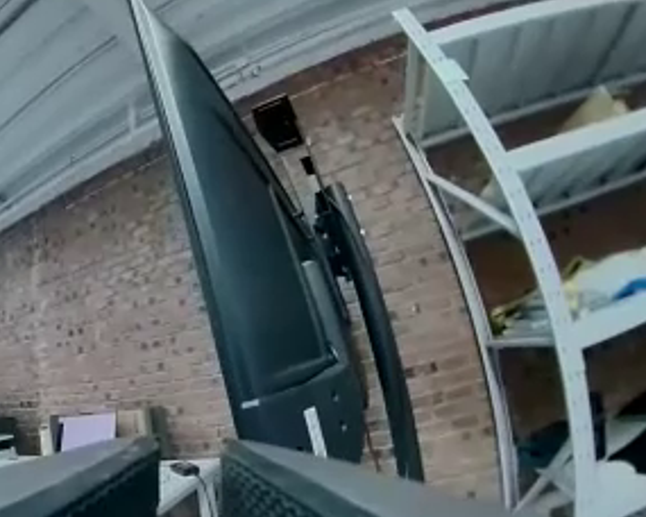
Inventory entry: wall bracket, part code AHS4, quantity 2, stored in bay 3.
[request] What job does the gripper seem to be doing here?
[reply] No clear task; the gripper looks empty.
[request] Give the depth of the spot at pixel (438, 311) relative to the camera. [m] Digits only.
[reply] 1.41
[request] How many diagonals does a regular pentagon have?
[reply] A regular pentagon has five diagonals.
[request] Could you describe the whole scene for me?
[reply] The view is tilted and shows a large dark flat panel seen from an angle, with a brick wall behind it and a pale ceiling above. On the right stands a light-coloured metal shelving unit holding assorted items. Two dark gripper fingers reach in from the bottom edge, with a white surface and some small items at the lower left.
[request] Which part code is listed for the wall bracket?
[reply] The wall bracket's part code is AHS4.
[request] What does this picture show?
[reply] It shows a tilted view of a room with a large dark panel on a stand, a brick wall and open metal shelves, seen past a gripper's dark fingers.
